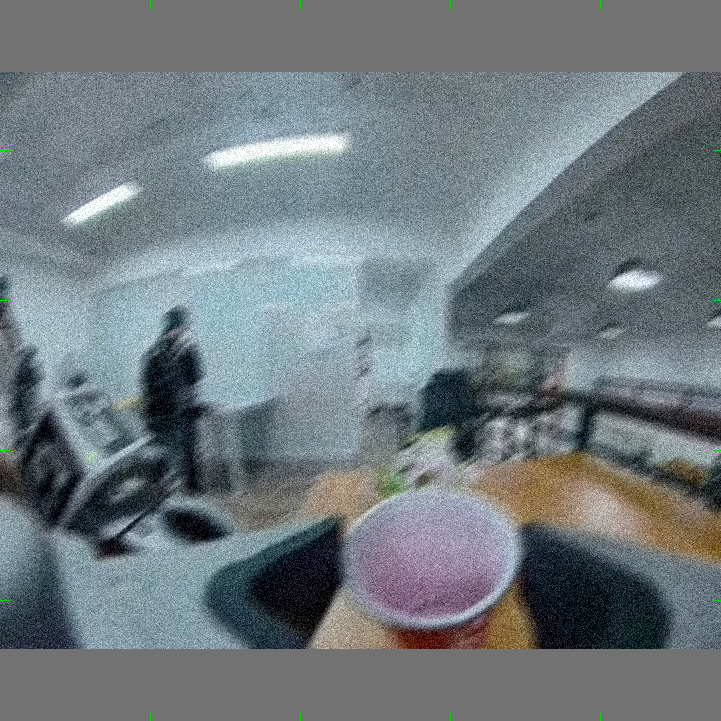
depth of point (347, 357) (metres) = 3.0
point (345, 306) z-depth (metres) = 3.0
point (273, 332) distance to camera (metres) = 3.1
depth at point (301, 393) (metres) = 3.0
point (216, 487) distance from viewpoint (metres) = 2.2
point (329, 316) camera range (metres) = 3.0
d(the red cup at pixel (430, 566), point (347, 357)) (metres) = 2.9
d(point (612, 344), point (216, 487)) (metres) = 8.1
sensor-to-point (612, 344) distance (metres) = 4.2
